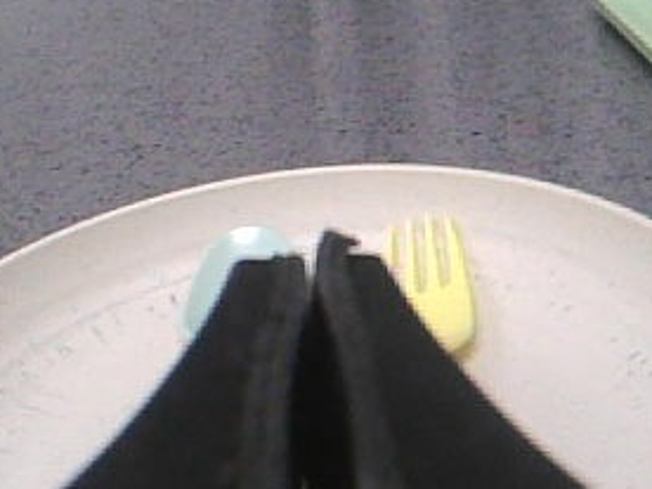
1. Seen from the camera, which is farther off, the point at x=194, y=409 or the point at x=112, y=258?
The point at x=112, y=258.
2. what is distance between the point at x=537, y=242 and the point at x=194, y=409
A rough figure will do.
~22 centimetres.
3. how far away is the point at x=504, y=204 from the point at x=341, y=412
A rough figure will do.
~22 centimetres.
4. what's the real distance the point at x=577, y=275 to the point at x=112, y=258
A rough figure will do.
~12 centimetres.
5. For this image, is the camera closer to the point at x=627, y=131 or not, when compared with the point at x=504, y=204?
No.
